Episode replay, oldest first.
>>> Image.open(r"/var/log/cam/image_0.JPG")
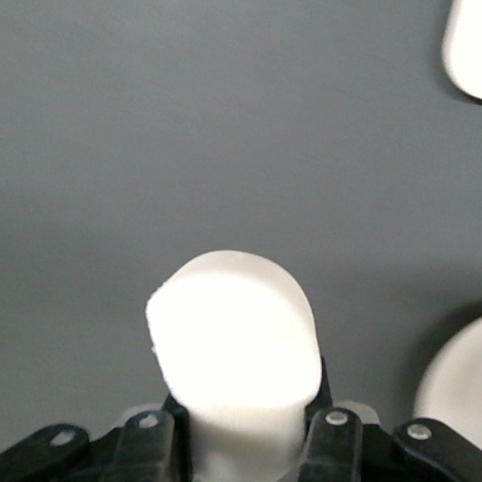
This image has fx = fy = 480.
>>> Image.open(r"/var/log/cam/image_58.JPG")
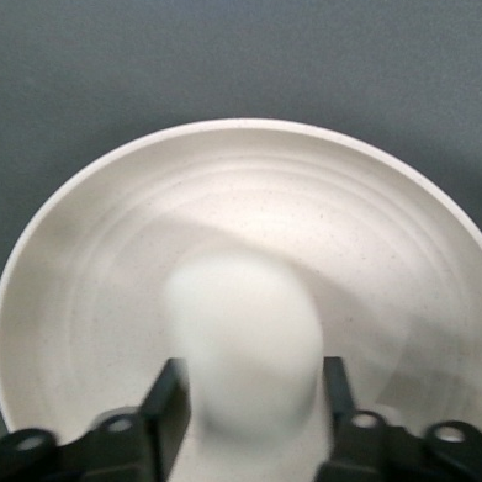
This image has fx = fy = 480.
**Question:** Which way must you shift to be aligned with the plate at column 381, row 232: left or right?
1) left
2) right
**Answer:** 2)

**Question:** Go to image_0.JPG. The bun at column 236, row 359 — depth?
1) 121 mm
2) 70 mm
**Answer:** 1)

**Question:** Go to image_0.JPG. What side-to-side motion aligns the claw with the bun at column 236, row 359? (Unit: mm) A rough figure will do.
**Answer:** 2 mm to the left.

